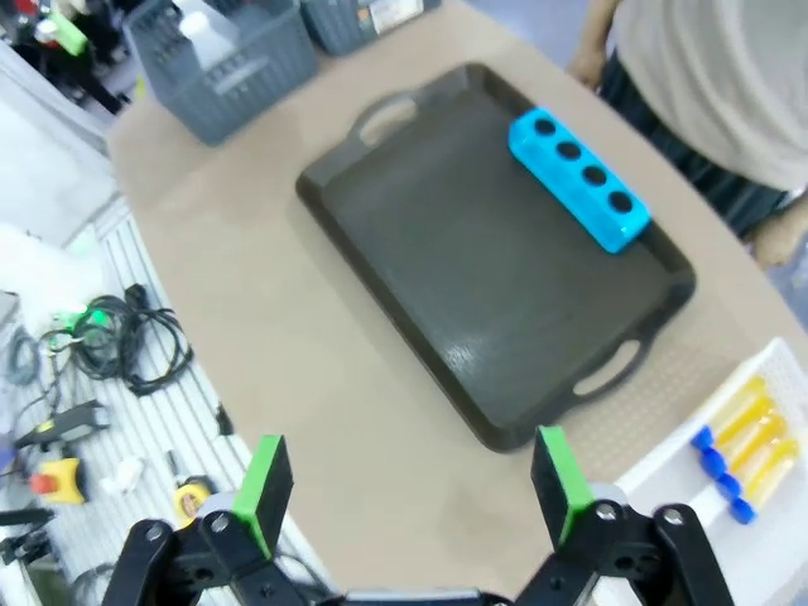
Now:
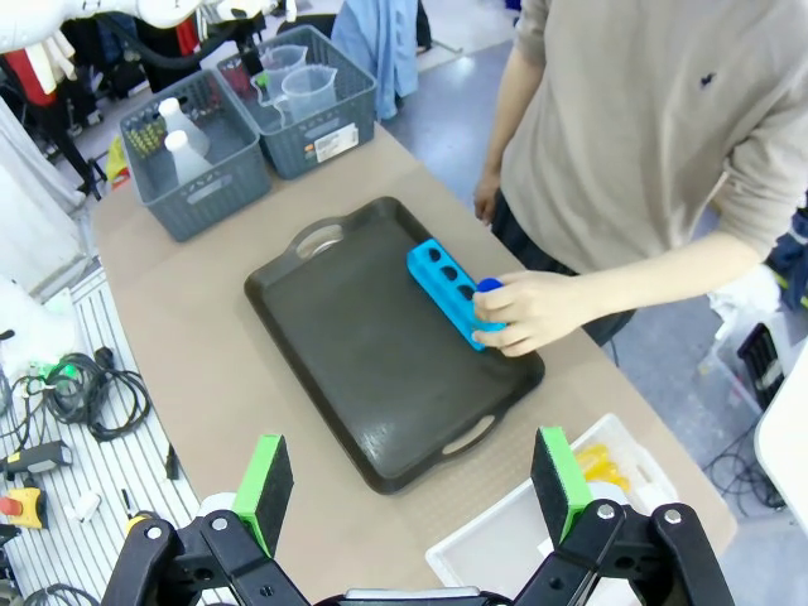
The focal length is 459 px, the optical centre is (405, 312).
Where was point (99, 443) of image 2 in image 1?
[138, 399]
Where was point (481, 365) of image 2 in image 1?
[617, 273]
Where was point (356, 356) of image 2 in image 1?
[452, 266]
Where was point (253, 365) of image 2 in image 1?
[314, 287]
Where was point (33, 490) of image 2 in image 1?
[69, 461]
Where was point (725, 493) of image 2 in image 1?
out of view
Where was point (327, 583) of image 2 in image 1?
[425, 568]
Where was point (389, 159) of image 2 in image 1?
[464, 25]
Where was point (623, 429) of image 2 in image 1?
[790, 358]
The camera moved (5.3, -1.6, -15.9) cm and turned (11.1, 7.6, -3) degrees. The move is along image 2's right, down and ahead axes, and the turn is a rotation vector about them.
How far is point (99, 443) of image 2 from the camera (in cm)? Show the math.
Match in image 1: (138, 399)
Lens distortion: too large to triangulate
Depth ≈ 72.4 cm
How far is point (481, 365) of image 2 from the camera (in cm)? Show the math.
Match in image 1: (617, 273)
Lens distortion: too large to triangulate
Depth ≈ 63.5 cm
